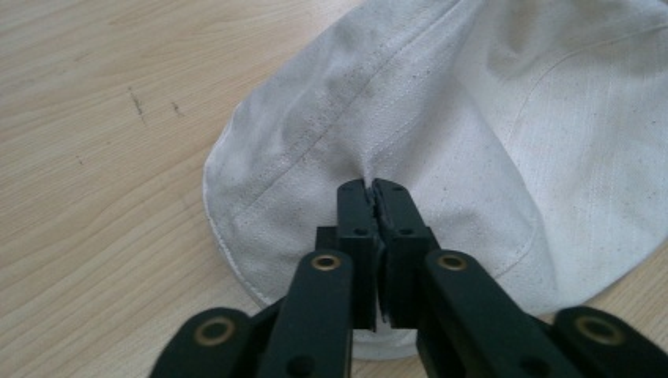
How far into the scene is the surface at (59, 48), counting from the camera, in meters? 0.254 m.
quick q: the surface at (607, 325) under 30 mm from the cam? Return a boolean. false
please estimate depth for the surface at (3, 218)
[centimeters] Maybe 18.6 cm.
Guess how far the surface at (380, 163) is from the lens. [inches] About 4.4 in.
